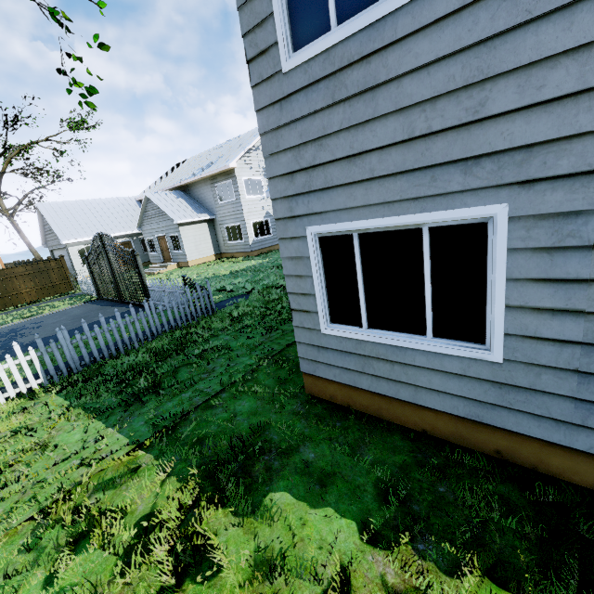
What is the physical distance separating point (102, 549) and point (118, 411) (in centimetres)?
262

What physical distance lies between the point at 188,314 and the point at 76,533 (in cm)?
655

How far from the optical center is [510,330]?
8.43ft

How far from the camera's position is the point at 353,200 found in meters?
3.10

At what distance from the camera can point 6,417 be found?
563cm

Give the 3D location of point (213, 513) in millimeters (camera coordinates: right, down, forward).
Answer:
(-827, 2158, 2957)

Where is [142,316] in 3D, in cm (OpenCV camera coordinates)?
(-424, 55, 815)

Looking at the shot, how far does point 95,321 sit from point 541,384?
14.2 meters

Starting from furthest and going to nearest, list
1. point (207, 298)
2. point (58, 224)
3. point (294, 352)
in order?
point (58, 224)
point (207, 298)
point (294, 352)

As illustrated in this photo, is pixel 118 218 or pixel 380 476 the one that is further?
pixel 118 218

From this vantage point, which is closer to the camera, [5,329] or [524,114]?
[524,114]

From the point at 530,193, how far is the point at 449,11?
146 centimetres

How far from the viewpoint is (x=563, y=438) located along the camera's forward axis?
2578mm

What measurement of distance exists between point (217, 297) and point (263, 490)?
9791mm

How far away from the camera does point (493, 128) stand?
223 centimetres

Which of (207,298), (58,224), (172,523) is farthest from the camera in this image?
(58,224)

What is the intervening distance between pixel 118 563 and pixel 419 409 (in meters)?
3.27

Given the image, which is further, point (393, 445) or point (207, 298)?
point (207, 298)

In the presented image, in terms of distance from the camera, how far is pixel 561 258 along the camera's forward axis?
7.28 feet

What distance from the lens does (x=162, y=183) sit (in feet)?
90.4

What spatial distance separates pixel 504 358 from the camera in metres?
2.69

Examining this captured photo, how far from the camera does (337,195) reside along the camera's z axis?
321 centimetres

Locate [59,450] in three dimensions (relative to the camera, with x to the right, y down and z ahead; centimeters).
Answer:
(-347, 225, 434)
